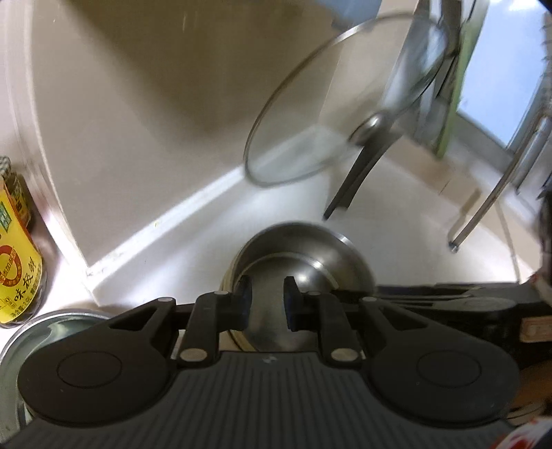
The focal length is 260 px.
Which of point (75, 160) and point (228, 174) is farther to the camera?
point (228, 174)

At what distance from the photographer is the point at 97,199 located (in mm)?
153

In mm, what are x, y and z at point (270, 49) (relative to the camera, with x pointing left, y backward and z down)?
(-1, -221, -170)

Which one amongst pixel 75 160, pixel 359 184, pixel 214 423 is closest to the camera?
pixel 214 423

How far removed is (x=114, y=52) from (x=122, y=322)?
0.445 ft

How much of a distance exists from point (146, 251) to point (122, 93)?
0.141 m

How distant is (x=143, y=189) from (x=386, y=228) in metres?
0.369

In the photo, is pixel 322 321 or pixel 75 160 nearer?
pixel 322 321

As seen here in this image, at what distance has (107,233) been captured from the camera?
17.7cm

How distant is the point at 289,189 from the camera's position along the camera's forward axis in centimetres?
41.6

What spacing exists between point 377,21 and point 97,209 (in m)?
0.254

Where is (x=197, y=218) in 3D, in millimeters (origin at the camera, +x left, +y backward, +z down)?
(77, -269, 1)

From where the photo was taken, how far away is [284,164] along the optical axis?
1.319ft

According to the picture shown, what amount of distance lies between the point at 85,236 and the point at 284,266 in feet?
0.529

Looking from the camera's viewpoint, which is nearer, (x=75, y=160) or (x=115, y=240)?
(x=75, y=160)

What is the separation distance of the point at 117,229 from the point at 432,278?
1.395 feet

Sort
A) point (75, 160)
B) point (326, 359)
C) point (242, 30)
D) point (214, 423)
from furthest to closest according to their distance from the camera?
point (242, 30) → point (75, 160) → point (326, 359) → point (214, 423)

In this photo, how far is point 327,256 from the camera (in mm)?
205

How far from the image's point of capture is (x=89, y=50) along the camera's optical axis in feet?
0.288

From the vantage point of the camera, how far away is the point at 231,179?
302mm

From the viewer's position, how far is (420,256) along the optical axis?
373 mm

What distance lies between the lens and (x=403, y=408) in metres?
0.037

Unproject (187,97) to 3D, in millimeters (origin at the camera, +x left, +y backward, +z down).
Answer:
(63, -177, -92)
